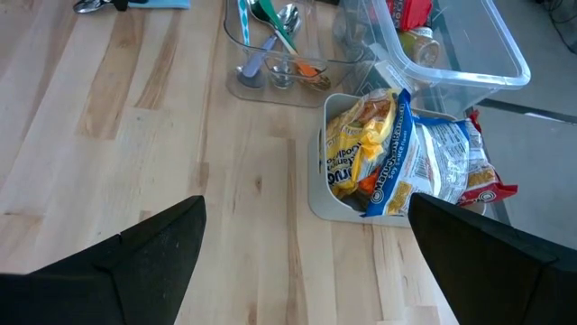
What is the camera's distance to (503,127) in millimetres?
1889

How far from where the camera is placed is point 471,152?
12.85 inches

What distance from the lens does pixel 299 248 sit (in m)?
0.342

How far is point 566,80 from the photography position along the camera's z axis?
2.331 metres

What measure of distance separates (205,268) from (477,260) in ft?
0.928

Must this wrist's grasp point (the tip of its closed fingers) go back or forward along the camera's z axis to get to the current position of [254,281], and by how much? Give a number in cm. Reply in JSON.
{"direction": "forward", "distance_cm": 20.6}

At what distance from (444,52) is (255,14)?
0.306 metres

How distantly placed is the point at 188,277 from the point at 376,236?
1.052 ft

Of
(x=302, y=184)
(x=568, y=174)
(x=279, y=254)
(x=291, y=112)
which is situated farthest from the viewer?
(x=568, y=174)

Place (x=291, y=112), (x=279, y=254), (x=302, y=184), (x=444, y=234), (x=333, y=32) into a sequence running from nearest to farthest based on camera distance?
(x=444, y=234) → (x=279, y=254) → (x=302, y=184) → (x=291, y=112) → (x=333, y=32)

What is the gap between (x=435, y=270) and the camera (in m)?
0.093

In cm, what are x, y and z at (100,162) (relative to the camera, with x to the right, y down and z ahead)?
(-20.8, 0.2, 32.5)

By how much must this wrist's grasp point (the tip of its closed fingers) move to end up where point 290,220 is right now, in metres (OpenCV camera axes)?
(-0.006, 0.053, 0.244)

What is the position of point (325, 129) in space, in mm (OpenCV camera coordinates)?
(42, -35, 327)

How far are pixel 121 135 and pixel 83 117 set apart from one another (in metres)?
0.048

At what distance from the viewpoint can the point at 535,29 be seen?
2570 mm

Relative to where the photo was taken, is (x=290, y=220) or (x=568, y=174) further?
(x=568, y=174)

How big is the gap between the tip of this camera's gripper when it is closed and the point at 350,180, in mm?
203

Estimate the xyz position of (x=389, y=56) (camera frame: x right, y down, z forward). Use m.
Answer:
(0.111, -0.112, 0.313)

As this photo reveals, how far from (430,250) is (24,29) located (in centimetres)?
50.6

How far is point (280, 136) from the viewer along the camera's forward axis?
399 millimetres

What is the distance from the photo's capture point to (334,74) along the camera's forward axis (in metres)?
0.467

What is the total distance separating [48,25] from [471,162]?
548mm

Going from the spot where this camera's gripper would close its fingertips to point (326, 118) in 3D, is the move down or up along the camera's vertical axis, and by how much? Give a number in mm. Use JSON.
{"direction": "up", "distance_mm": 70}

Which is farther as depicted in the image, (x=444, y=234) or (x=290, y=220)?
(x=290, y=220)

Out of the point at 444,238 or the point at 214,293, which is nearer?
the point at 444,238

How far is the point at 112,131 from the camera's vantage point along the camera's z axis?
0.343 meters
